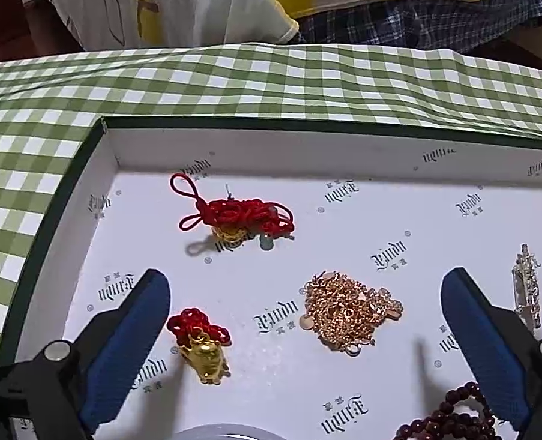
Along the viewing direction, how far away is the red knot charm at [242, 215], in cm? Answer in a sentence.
The camera is 16.5 centimeters from the red knot charm at [242, 215].

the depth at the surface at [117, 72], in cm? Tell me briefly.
Estimated at 26.3 centimeters.

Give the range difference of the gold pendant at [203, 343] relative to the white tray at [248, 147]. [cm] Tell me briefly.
Just about -5.1 centimeters.

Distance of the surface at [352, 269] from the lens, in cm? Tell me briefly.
16.3 centimeters from the camera.

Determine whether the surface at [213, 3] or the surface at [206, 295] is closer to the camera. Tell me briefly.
The surface at [206, 295], it seems.

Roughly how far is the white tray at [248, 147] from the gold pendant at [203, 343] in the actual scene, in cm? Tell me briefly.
It comes to 9.8 centimeters.

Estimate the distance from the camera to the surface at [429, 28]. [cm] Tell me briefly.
That's 52.2 centimeters.

